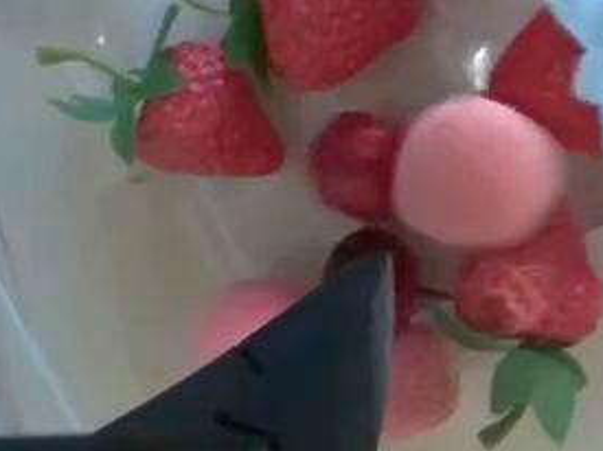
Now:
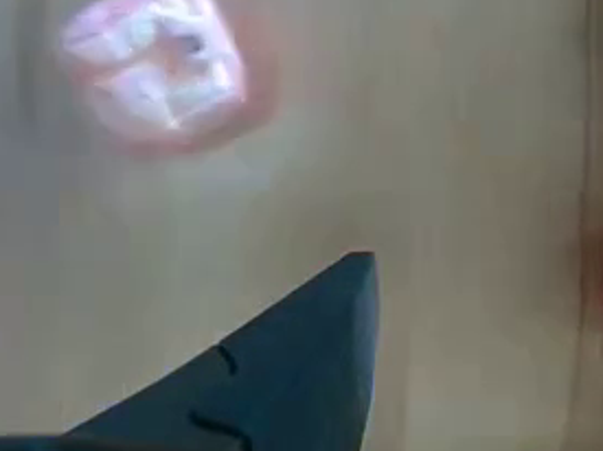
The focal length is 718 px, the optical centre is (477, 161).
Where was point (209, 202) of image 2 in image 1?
out of view
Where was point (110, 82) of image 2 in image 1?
out of view
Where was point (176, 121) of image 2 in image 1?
out of view
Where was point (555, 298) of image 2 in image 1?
out of view
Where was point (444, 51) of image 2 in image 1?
out of view
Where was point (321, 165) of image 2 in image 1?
out of view
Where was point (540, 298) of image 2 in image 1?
out of view
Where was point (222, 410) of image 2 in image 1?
on the gripper
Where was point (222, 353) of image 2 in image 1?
on the gripper
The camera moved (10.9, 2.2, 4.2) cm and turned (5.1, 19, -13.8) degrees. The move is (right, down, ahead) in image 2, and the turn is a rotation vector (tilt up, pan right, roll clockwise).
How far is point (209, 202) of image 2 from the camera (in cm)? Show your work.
Same point in image 1: out of view, so can't triangulate
Estimated depth: about 13.7 cm
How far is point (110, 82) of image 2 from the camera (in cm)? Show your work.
Same point in image 1: out of view, so can't triangulate
Estimated depth: about 11.0 cm
